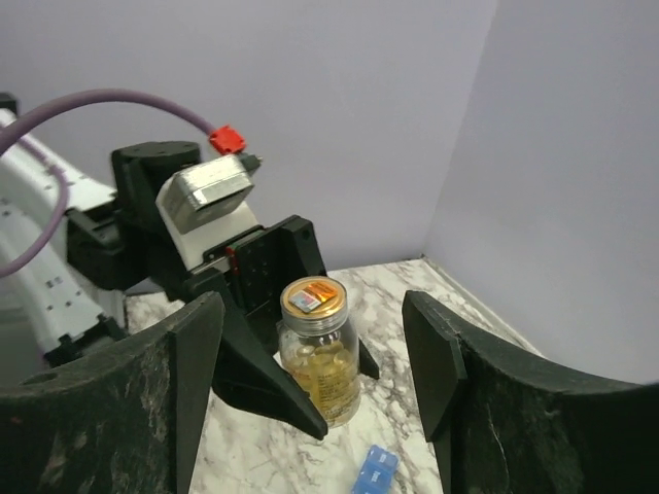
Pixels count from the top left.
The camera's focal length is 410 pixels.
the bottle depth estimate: 9.1 inches
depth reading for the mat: No mat visible
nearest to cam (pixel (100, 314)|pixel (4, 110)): Pixel (4, 110)
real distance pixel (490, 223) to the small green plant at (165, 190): No small green plant visible
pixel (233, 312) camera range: 9.6 inches
